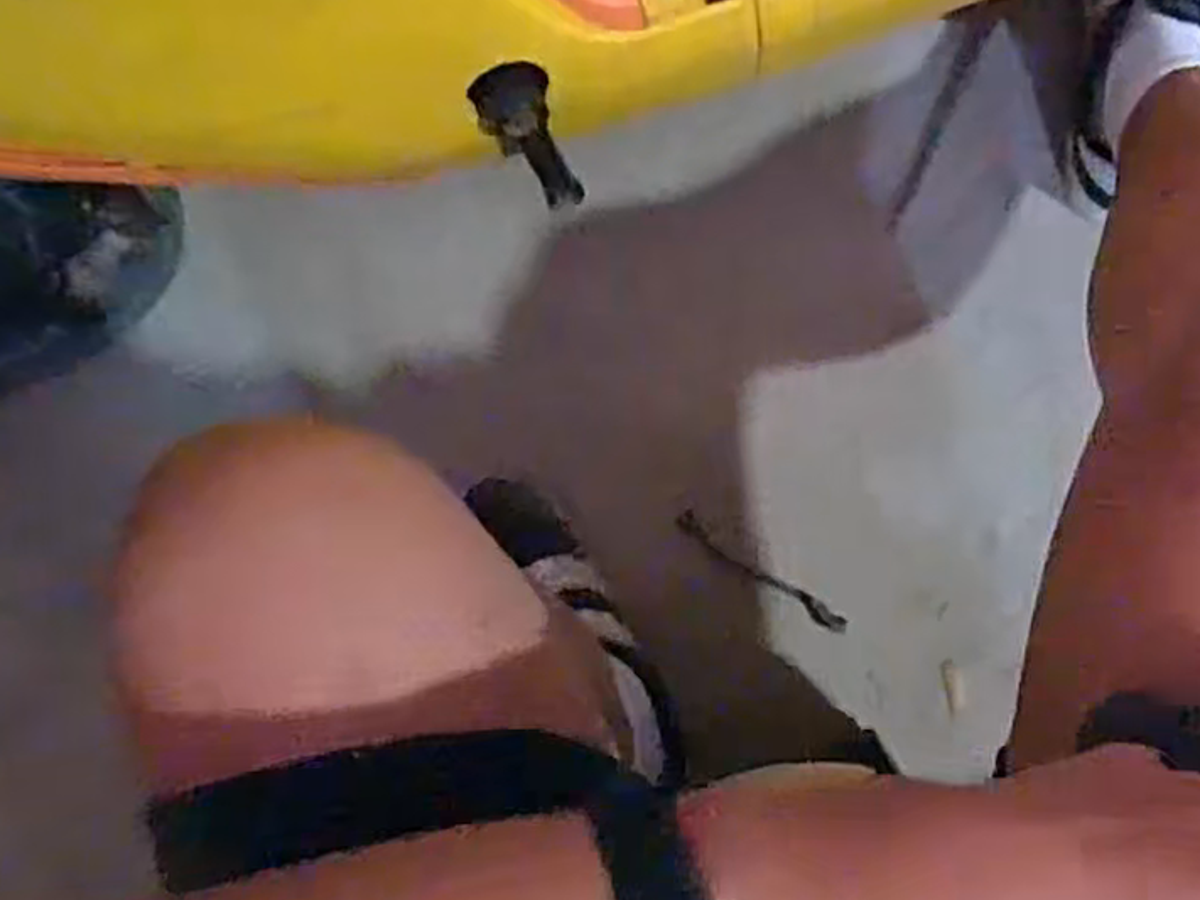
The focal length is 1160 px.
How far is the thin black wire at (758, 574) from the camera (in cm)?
84.0
